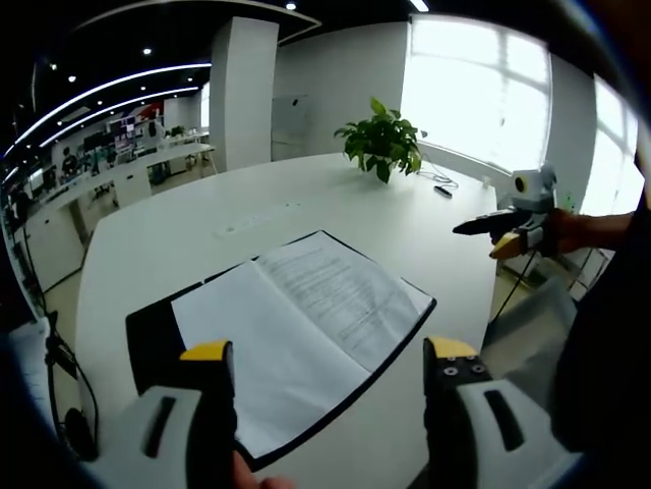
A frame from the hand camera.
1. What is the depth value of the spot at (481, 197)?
102.6 centimetres
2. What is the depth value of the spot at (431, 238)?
54.4 centimetres
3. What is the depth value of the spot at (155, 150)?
244.8 centimetres
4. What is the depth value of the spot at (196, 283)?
34.5 centimetres
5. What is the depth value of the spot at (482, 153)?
171.3 centimetres
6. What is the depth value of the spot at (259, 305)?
31.9 centimetres
